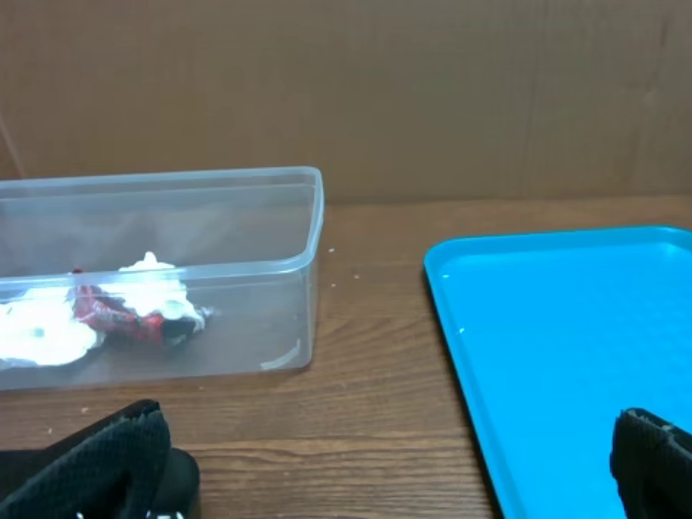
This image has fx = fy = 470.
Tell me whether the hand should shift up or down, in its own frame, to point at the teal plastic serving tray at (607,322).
down

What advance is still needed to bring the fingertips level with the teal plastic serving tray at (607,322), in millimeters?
256 mm

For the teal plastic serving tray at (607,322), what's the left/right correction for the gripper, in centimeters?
right: 17.8 cm

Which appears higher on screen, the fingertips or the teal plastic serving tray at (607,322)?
the teal plastic serving tray at (607,322)

